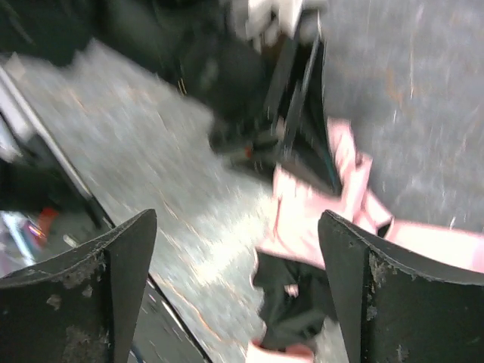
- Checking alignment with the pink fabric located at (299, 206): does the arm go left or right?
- From what I can see, right.
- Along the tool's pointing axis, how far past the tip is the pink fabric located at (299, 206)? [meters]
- Around 0.050 m to go.
